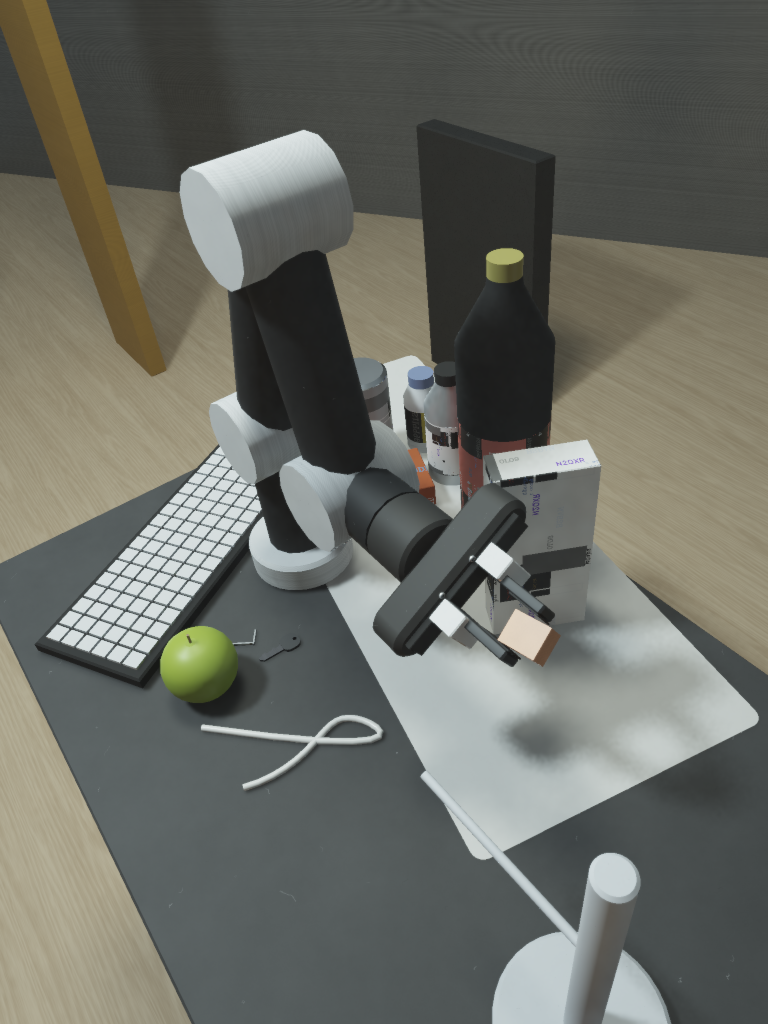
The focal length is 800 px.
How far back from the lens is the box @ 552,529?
Estimated at 26.4 inches.
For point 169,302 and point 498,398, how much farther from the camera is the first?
Looks like 89.3 inches.
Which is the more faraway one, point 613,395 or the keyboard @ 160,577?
That would be point 613,395.
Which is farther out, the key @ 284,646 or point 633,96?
My answer is point 633,96.
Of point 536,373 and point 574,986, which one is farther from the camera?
The farther one is point 536,373.
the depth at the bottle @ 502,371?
It's roughly 26.4 inches from the lens.
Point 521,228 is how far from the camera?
73.9 inches, roughly.
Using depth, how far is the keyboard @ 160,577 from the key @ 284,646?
Estimated: 6.5 inches.
